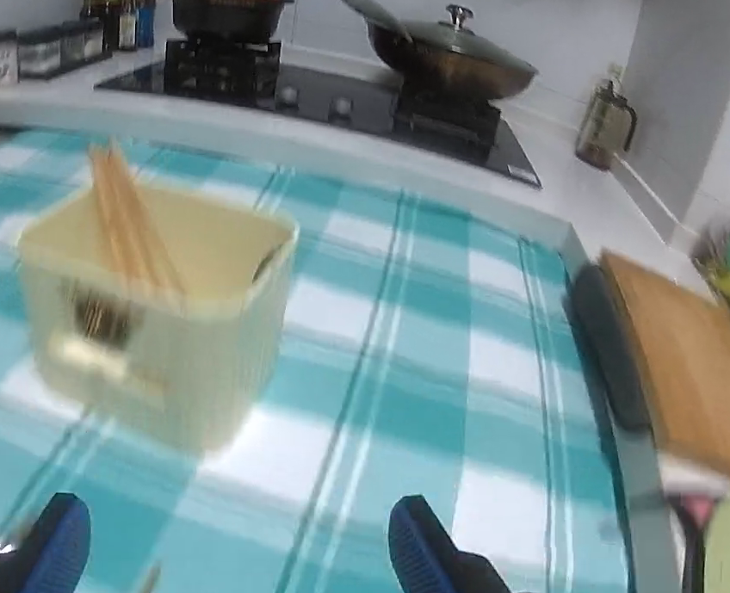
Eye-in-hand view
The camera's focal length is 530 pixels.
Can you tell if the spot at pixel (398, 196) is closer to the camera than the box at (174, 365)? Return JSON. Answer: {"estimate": false}
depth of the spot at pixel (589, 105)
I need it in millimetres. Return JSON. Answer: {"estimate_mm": 1124}
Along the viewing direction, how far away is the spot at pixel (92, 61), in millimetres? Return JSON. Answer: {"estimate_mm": 930}
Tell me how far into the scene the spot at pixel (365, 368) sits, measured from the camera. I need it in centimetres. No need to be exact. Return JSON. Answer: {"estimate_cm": 43}
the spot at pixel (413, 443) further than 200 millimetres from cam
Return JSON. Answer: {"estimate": true}
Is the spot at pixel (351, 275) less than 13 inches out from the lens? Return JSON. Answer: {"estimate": false}
